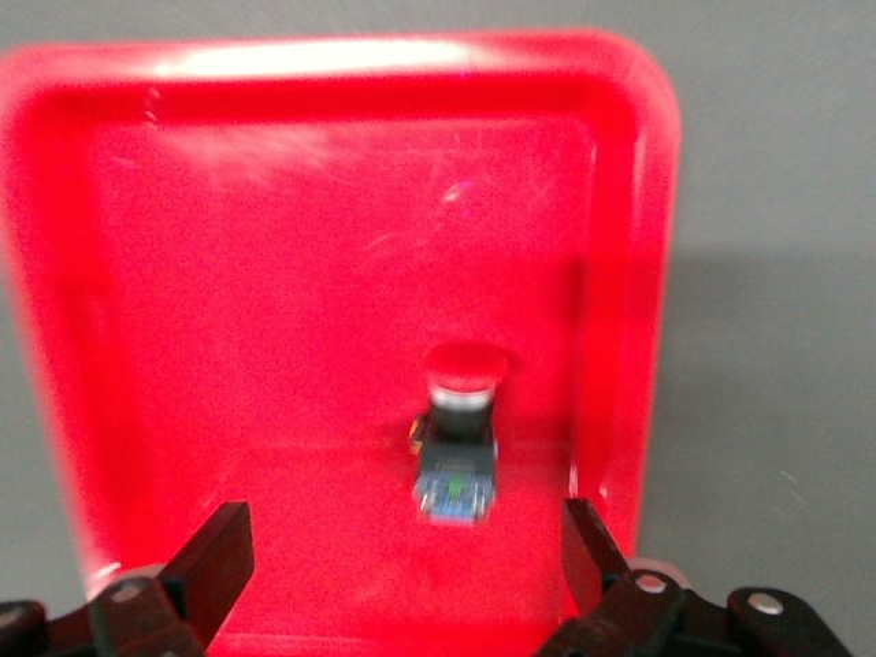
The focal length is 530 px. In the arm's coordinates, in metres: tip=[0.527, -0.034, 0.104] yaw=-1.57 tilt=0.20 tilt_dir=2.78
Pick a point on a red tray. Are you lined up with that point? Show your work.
Red tray: pixel (251, 226)
Spot straight below the gripper: (430, 431)
Gap right in the image: about -0.080 m
Gap up in the image: about 0.089 m
Image right, in the arm's axes = (cos(yaw), sin(yaw)) = (cos(-1.57), sin(-1.57)) = (0.001, -1.000)
Image up, in the arm's axes = (-sin(yaw), cos(yaw)) = (1.000, 0.001)
Move = gap right * image right + gap up * image up = -0.080 * (0.001, -1.000) + 0.089 * (1.000, 0.001) = (0.089, 0.080) m
Target = tip + move = (0.527, -0.034) + (0.089, 0.080) = (0.616, 0.046) m
Length of the move = sqrt(0.089^2 + 0.080^2) = 0.120 m
Lined up (within 0.02 m)? 0.120 >= 0.02, so no
